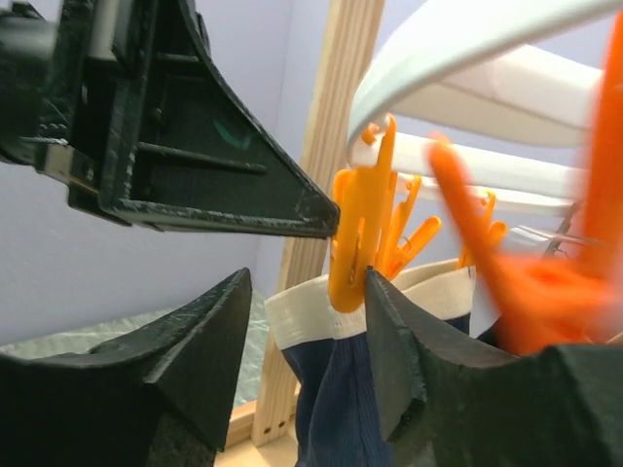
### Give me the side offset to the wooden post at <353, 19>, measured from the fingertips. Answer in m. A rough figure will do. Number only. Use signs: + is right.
+0.03

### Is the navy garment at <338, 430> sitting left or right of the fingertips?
right

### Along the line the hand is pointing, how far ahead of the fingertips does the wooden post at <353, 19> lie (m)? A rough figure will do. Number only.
0.25

